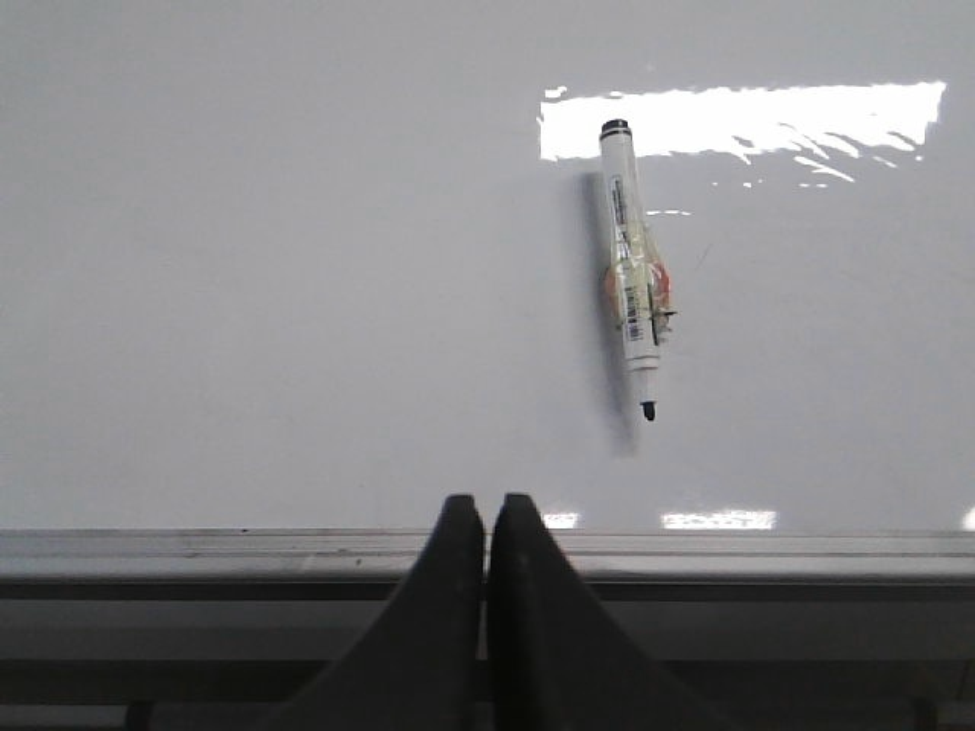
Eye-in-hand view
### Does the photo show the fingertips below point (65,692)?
no

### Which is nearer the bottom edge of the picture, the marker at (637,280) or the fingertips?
the fingertips

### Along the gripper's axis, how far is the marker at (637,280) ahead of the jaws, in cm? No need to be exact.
21

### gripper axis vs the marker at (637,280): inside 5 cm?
no

